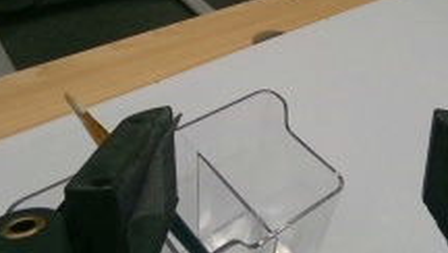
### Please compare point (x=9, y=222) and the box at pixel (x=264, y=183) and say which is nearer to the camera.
Point (x=9, y=222).

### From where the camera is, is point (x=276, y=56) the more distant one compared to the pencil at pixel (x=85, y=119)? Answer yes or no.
Yes.

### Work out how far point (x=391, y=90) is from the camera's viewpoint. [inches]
15.6 in.

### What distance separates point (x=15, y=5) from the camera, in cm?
178.1 cm.

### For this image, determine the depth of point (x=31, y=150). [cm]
32.8 cm.

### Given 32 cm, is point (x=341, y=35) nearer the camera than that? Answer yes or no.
No.

